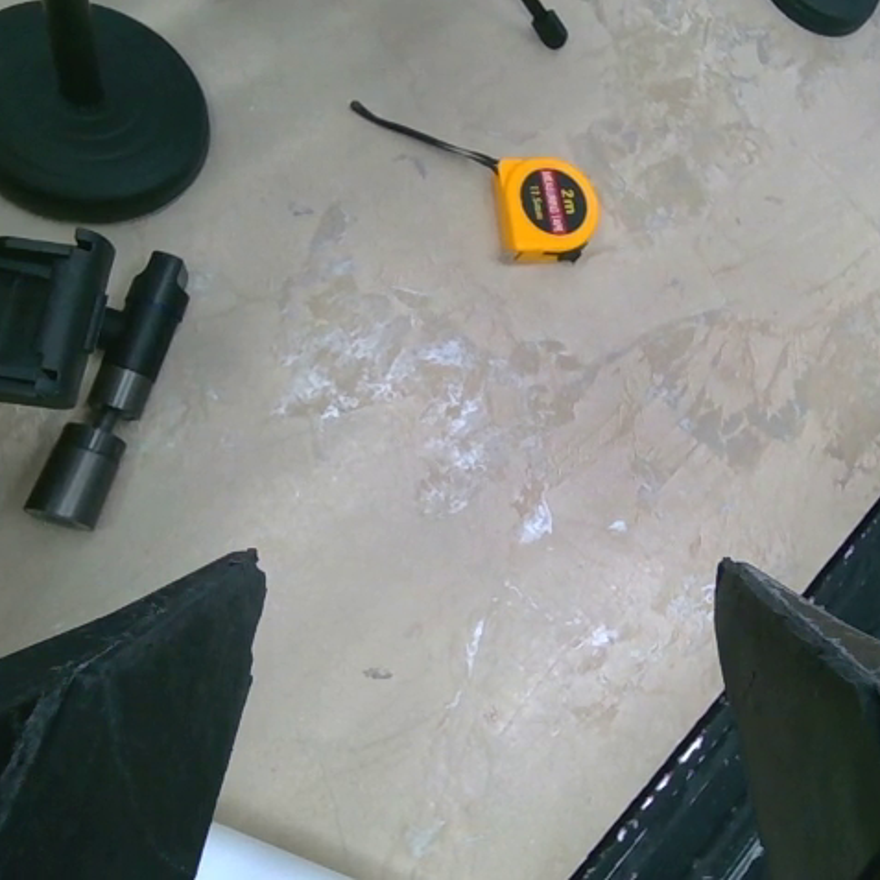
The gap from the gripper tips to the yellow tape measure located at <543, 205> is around 328 millimeters.
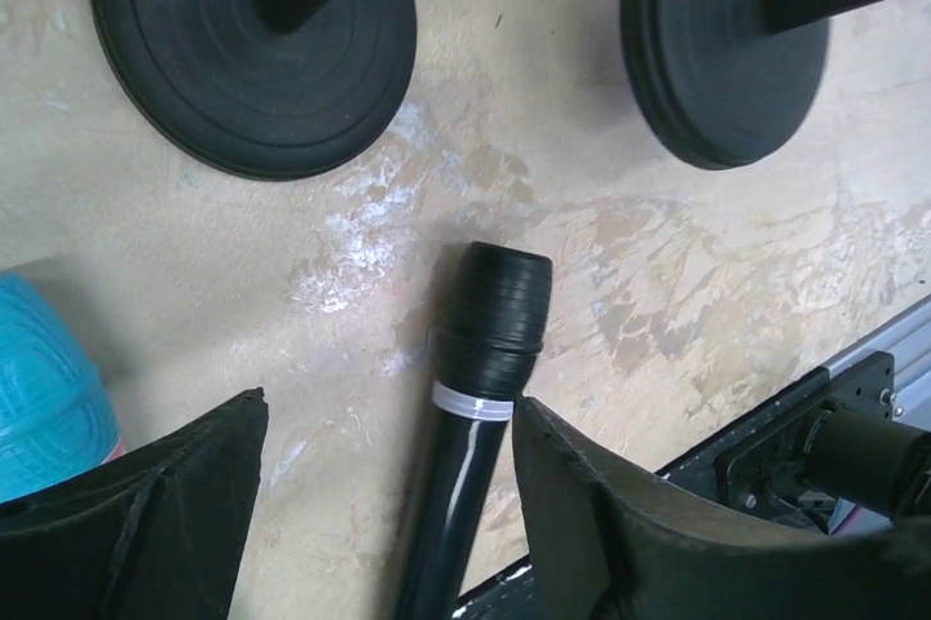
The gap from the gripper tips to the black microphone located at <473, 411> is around 85 millimeters.
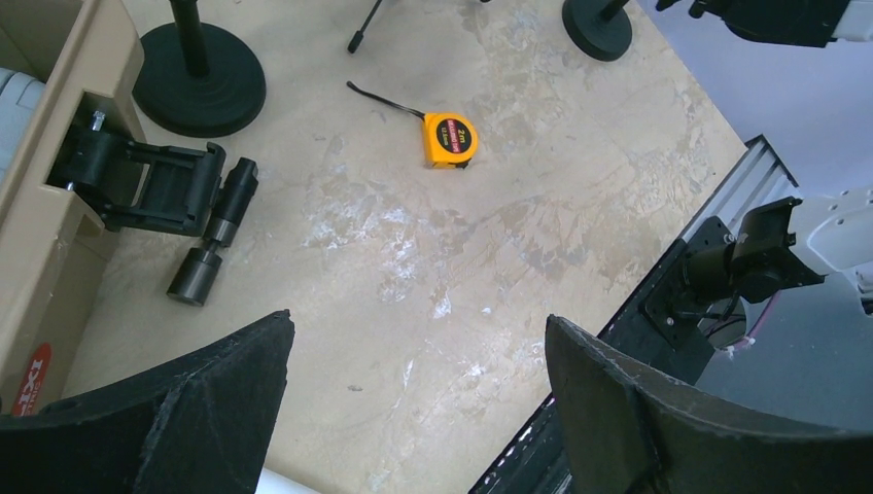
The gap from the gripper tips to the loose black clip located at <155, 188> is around 194 millimeters.
